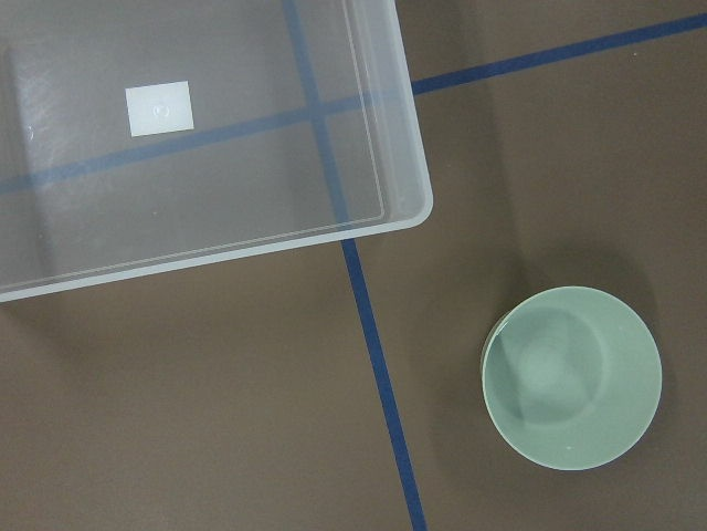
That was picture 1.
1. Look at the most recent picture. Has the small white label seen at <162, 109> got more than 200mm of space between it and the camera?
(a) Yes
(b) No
a
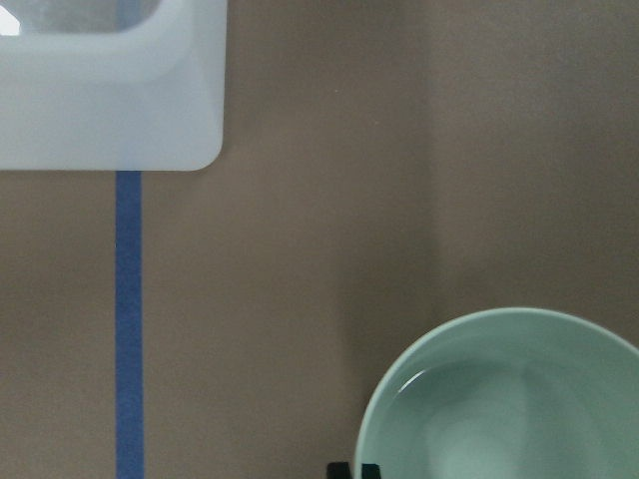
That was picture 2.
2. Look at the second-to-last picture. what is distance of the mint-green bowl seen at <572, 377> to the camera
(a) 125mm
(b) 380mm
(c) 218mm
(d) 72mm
b
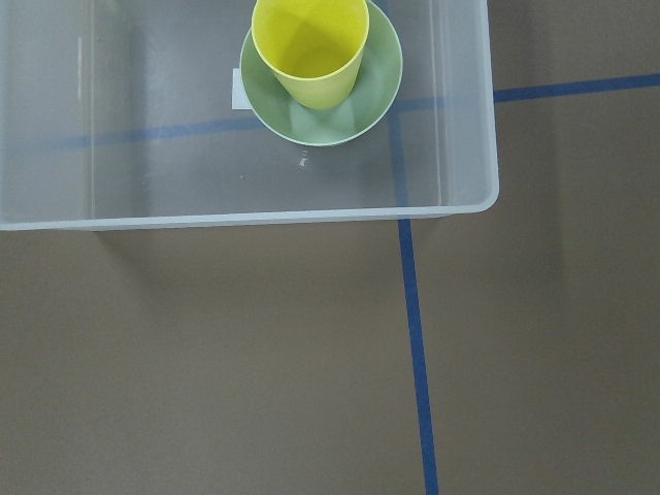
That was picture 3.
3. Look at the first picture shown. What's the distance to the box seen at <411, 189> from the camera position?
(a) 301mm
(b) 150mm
a
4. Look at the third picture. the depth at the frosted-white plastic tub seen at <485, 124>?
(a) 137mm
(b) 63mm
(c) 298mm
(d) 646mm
c
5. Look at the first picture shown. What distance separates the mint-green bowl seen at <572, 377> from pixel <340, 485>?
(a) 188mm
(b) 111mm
a
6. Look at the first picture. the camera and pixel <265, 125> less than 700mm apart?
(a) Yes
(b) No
a
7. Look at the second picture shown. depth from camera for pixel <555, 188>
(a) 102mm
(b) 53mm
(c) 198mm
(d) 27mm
c
